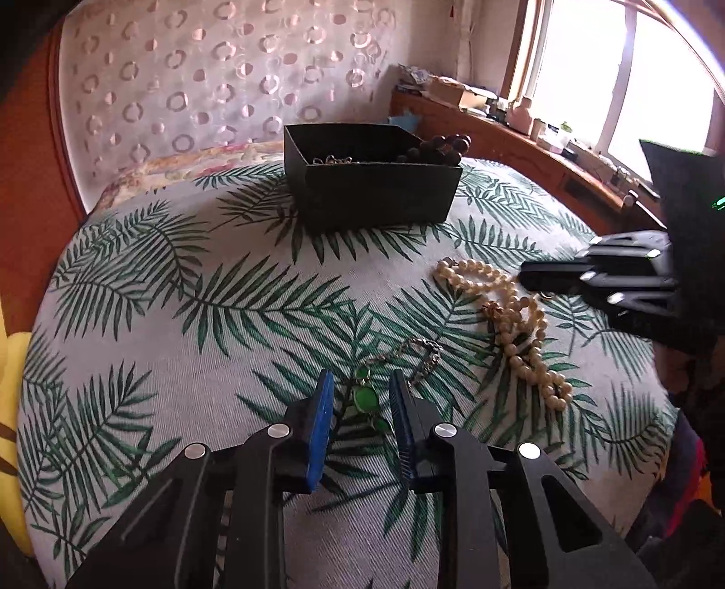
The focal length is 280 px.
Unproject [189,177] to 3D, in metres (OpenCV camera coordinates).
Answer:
(-0.681, -0.515, 0.854)

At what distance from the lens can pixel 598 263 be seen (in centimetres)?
13.6

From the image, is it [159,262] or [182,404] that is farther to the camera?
[159,262]

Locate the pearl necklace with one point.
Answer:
[512,326]

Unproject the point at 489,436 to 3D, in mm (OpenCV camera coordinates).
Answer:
(64, 65, 120)

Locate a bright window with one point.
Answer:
(635,82)

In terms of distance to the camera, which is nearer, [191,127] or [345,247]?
[345,247]

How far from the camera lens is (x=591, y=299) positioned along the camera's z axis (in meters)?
0.11

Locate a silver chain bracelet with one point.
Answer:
(428, 359)

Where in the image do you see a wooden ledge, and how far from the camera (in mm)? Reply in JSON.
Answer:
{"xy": [521, 141], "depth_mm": 1046}

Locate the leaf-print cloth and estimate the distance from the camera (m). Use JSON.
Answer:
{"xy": [181, 317], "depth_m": 0.143}

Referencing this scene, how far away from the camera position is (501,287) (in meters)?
0.19

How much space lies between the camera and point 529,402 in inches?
5.25

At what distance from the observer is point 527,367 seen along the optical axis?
14.1 centimetres

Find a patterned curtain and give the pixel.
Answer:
(204, 91)

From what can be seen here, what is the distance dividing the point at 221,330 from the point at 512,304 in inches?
7.22

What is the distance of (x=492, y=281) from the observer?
0.634ft

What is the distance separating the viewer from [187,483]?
4.9cm

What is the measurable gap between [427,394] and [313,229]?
0.454 ft

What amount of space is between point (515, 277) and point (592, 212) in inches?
46.65

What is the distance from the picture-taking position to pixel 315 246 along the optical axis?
19.5cm

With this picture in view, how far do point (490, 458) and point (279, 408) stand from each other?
0.09 meters

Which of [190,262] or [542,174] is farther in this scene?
[542,174]
